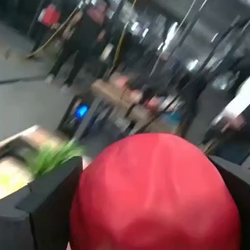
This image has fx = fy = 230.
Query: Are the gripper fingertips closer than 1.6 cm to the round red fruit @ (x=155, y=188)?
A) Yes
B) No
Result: B
